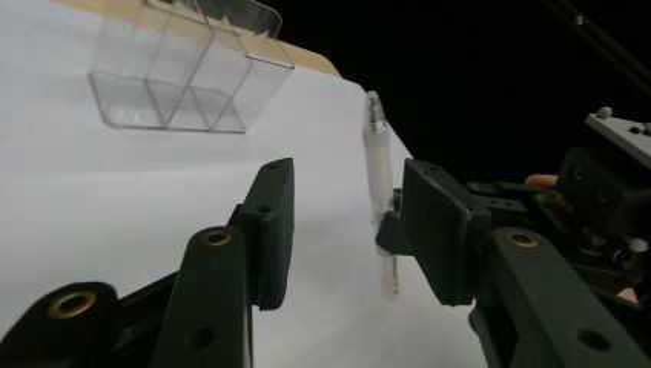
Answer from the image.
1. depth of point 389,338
0.294 m.
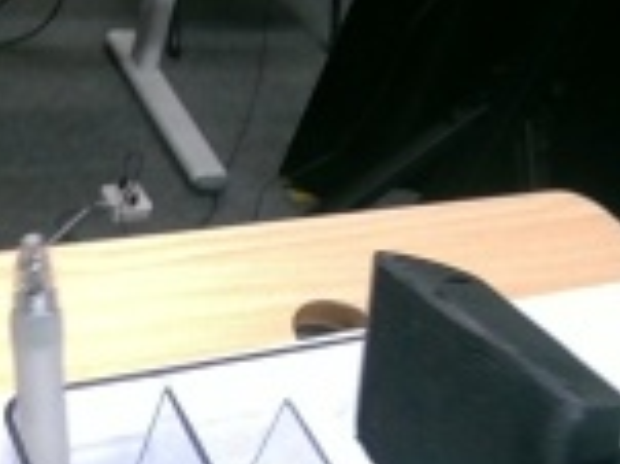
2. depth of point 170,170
1.543 m.
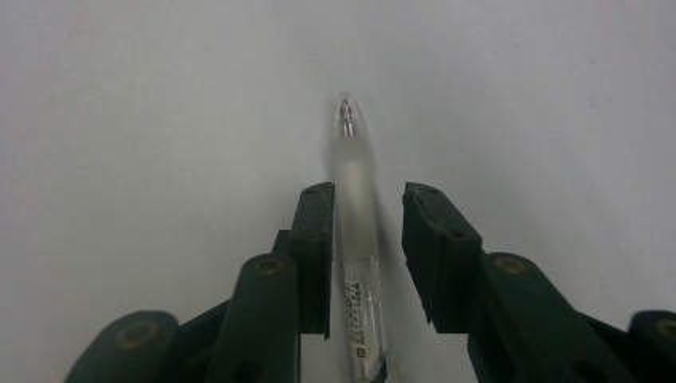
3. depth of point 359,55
0.124 m.
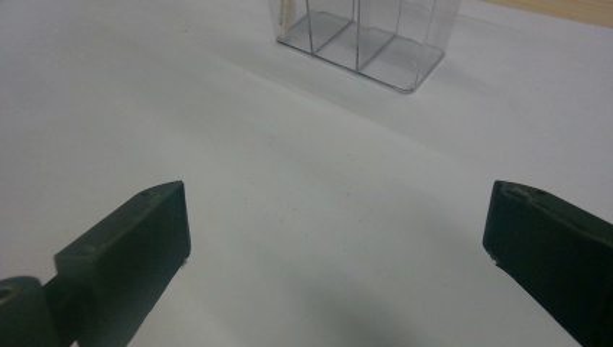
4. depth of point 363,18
0.192 m.
